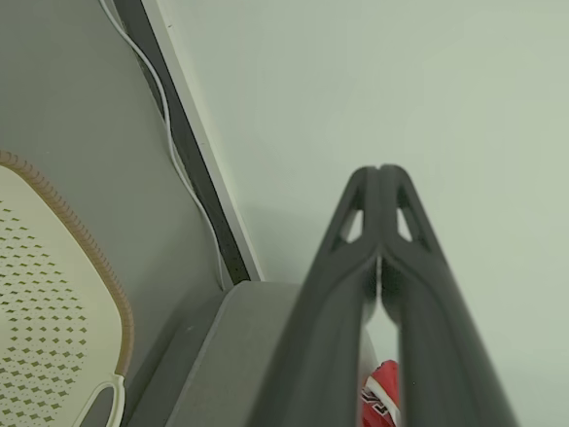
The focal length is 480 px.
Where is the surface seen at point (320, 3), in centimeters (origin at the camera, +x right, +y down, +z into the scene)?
(3.4, -20.6, 44.5)

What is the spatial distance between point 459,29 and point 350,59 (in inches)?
4.54

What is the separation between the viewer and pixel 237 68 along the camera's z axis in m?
0.54

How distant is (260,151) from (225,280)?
0.776 feet

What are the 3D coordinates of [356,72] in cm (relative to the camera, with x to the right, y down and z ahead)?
(7.4, -14.7, 47.7)

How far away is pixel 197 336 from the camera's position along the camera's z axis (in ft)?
2.22

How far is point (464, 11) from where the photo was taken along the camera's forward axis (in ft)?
1.28

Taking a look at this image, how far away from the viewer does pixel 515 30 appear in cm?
38.4

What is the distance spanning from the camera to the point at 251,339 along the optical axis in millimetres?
651

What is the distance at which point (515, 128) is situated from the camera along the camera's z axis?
446 mm

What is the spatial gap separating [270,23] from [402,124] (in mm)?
175

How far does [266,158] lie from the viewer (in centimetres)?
60.1

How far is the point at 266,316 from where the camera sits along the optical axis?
67.5cm

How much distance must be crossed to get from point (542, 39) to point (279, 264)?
1.472ft

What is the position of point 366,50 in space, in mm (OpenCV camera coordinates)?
(81, -164, 457)

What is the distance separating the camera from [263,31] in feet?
1.62
